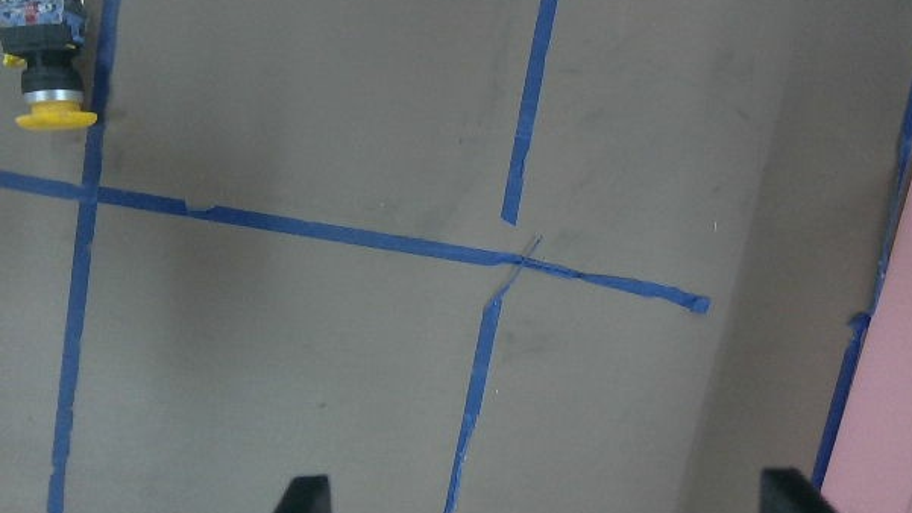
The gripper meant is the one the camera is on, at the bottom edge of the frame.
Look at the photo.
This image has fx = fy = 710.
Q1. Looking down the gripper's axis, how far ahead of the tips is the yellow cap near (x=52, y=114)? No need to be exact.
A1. 0.22 meters

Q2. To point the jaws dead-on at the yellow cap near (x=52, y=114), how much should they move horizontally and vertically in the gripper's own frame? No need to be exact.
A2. Left: 0.24 meters and up: 0.10 meters

